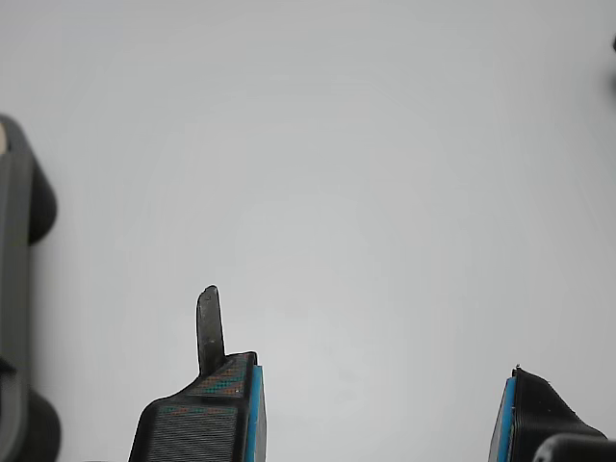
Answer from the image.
Which of the spot at (471,449) and the spot at (363,184) is the camera farther from? the spot at (363,184)
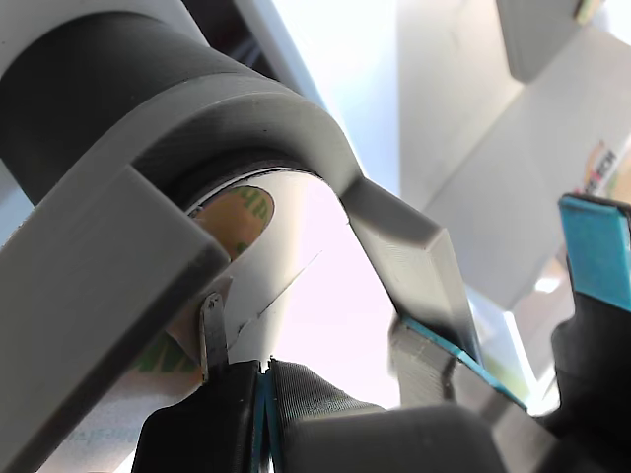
Which of the spot at (134,136) and the spot at (517,282) is the camera farther from? the spot at (517,282)
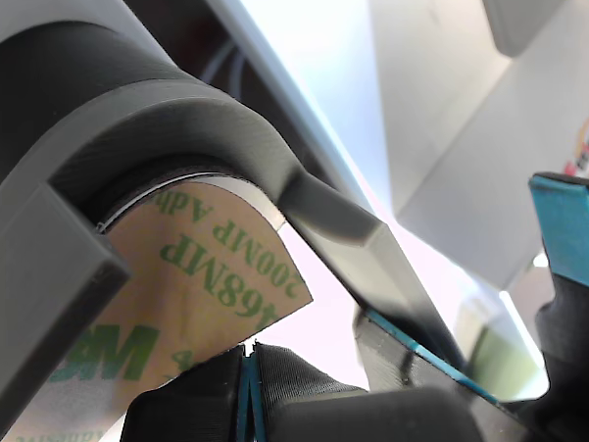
Which of the spot at (29,178) and the spot at (499,48) is the camera farther from? the spot at (499,48)
